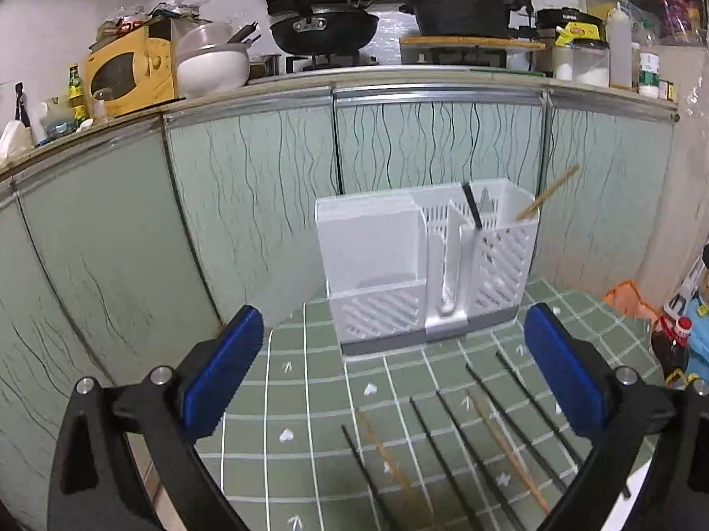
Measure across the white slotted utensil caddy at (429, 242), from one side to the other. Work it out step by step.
Actual span ~ 18.6 cm
Edges: (423, 187), (441, 338)
Span in the image = sqrt((441 - 423)**2 + (338 - 187)**2) = 152 px
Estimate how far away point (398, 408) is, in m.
0.30
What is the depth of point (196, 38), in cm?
55.7
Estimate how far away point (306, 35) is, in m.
0.71
